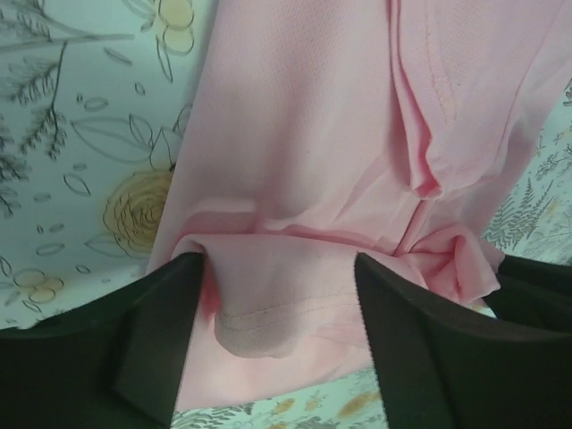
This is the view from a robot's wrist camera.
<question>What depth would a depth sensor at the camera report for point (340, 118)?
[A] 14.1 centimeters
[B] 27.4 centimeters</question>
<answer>[A] 14.1 centimeters</answer>
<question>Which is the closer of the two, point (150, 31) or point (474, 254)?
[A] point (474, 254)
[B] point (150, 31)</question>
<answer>[B] point (150, 31)</answer>
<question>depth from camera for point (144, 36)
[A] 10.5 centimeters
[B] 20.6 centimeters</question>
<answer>[A] 10.5 centimeters</answer>
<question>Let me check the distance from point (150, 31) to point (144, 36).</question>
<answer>0.2 centimeters</answer>
